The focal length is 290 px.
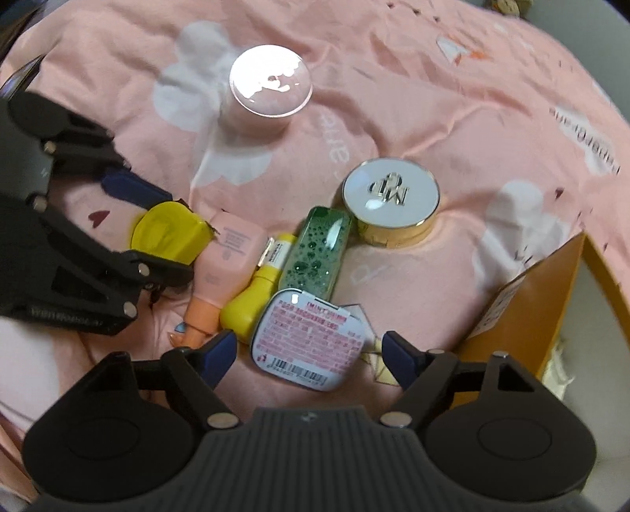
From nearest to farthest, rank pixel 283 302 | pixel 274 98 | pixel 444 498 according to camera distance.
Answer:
pixel 444 498
pixel 283 302
pixel 274 98

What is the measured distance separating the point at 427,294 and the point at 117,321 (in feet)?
0.604

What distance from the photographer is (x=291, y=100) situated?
0.188 meters

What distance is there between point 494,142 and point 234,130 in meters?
0.242

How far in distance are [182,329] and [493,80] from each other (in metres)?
0.456

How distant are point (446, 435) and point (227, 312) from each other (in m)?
0.159

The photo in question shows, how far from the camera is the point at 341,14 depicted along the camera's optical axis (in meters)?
0.228

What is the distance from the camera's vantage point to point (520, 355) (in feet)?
0.368

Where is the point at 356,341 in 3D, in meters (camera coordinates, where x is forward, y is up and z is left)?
(0.156, -0.041, -0.025)

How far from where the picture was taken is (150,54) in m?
0.153

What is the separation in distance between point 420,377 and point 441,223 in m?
0.169

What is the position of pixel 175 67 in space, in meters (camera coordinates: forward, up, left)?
(0.172, 0.153, 0.105)

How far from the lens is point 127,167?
0.152 metres

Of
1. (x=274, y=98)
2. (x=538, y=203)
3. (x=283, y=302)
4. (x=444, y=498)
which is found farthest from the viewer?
(x=538, y=203)

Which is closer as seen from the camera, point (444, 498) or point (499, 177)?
point (444, 498)

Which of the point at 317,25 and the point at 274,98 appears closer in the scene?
the point at 274,98

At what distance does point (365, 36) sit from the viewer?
0.838 feet

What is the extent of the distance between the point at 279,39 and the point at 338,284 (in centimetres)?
22.2

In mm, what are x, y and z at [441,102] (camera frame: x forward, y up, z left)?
(247, 166, -133)

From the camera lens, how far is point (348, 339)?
155mm

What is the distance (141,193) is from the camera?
165mm

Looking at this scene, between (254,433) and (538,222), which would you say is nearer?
(254,433)

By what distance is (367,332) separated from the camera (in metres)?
0.178
